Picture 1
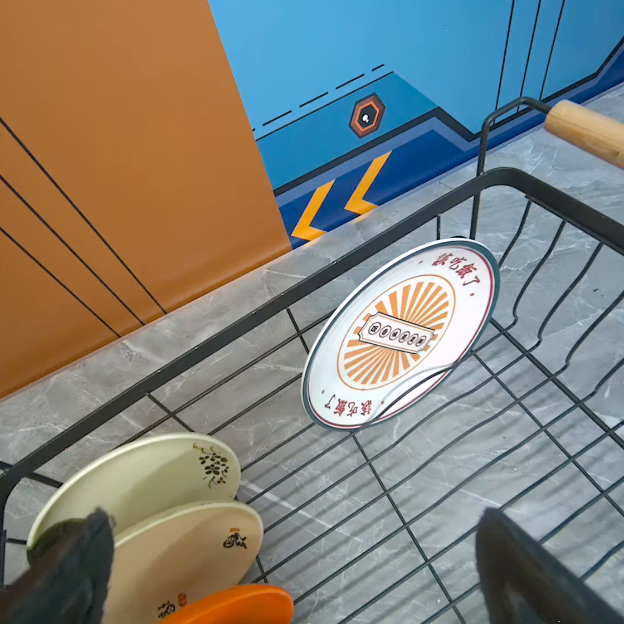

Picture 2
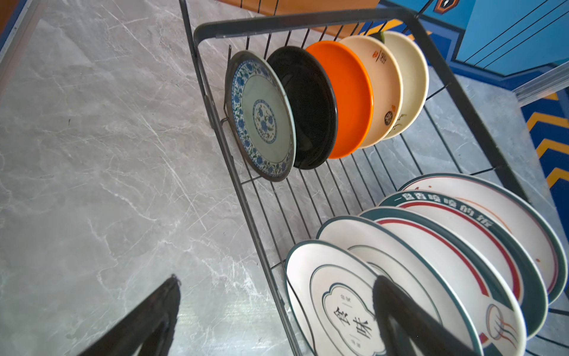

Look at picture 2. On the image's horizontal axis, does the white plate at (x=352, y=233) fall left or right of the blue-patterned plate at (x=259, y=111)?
right
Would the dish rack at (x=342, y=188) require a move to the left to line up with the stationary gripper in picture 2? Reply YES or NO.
YES
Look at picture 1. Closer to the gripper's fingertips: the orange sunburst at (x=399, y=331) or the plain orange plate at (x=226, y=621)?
the plain orange plate
